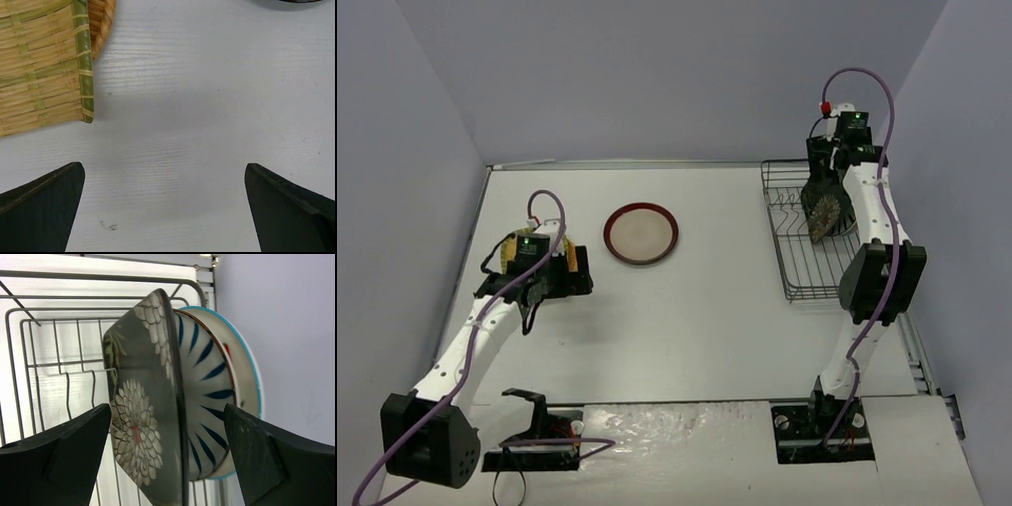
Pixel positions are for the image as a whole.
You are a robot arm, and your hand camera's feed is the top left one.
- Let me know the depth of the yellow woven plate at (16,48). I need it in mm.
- roughly 200 mm
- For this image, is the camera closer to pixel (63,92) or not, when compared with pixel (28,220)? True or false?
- false
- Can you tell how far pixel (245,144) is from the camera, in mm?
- roughly 275 mm
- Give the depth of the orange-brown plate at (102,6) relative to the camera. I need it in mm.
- roughly 220 mm
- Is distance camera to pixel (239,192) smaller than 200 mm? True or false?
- false
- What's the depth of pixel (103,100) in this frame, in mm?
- roughly 248 mm
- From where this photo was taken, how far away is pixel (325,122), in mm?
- roughly 287 mm
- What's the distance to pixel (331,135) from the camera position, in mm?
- roughly 290 mm
